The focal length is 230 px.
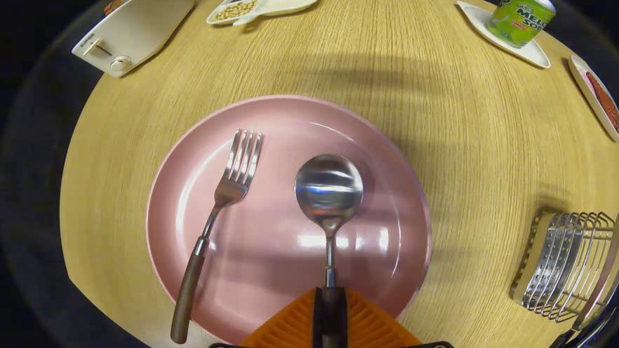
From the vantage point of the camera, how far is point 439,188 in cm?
15.6

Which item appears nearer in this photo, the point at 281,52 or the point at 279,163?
the point at 279,163

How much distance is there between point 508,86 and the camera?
0.159 metres

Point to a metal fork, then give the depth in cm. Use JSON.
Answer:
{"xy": [213, 218], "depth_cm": 16.5}

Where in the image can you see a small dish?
(603, 105)

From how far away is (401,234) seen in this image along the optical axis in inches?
5.49

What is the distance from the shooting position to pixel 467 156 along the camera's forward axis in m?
0.156

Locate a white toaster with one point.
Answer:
[132,29]

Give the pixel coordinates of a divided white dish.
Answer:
(266, 1)

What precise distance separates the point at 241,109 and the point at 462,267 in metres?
0.225

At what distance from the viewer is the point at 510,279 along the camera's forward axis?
12.4cm

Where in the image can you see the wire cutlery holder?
(571, 266)

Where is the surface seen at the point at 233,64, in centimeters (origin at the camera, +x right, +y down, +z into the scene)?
(-8.4, -13.8, 21.3)

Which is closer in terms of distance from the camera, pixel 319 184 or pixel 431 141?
pixel 319 184

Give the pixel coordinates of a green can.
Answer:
[518, 15]

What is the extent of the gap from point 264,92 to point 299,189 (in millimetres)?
114

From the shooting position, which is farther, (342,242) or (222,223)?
(222,223)

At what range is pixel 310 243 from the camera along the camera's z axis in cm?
16.0

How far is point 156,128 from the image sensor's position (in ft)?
0.712

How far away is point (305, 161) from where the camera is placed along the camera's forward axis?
17.1cm

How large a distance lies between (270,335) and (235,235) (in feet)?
0.350

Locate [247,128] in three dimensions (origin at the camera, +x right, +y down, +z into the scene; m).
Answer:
(-0.050, -0.042, 0.176)

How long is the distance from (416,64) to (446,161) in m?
0.112
